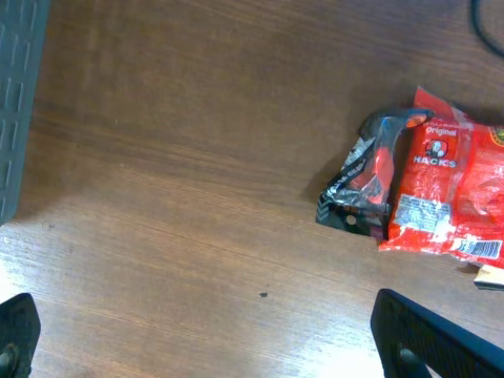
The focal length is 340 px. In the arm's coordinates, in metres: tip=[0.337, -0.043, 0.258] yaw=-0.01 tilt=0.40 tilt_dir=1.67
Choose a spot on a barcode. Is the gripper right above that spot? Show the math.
Barcode: pixel (485, 248)
Going straight down, the gripper lands at: (217, 205)
Offset right in the picture: about 0.256 m
Offset up in the picture: about -0.032 m
Picture right, in the arm's axes = (cos(yaw), sin(yaw)) = (cos(-0.01), sin(-0.01)) = (1.000, -0.010)
Picture up, in the arm's axes = (-sin(yaw), cos(yaw)) = (0.010, 1.000)
Move = offset right * picture right + offset up * picture up = 0.256 * (1.000, -0.010) + (-0.032) * (0.010, 1.000) = (0.256, -0.035) m
Target = tip + move = (0.337, -0.043) + (0.256, -0.035) = (0.593, -0.078) m
Length of the move = sqrt(0.256^2 + (-0.035)^2) = 0.258 m
Lined up (within 0.02 m)? 0.258 >= 0.02, so no
